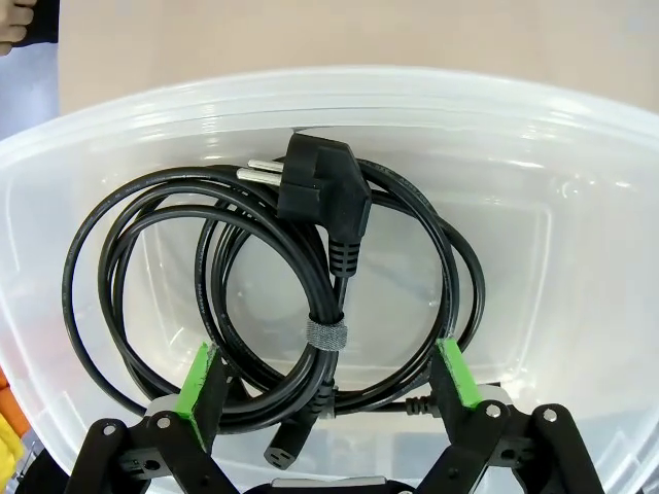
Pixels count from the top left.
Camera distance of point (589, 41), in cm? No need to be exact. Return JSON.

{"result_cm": 15}

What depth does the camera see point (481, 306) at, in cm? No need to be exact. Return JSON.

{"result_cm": 18}

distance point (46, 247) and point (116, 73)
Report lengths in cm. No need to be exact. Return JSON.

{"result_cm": 11}

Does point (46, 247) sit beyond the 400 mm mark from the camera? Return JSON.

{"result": false}

